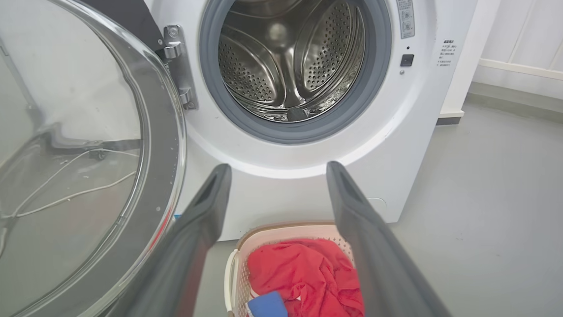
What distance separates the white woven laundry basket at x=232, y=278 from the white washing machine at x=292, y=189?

about 22.0 cm

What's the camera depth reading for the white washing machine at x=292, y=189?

about 56.7 cm

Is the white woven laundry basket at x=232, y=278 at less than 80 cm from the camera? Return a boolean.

true

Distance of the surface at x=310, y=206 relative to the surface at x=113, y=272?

about 42.2 cm

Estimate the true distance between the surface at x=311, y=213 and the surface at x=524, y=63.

about 181.1 cm

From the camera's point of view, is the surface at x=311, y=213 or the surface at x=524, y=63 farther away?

the surface at x=524, y=63

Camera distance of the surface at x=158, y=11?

about 36.0 cm

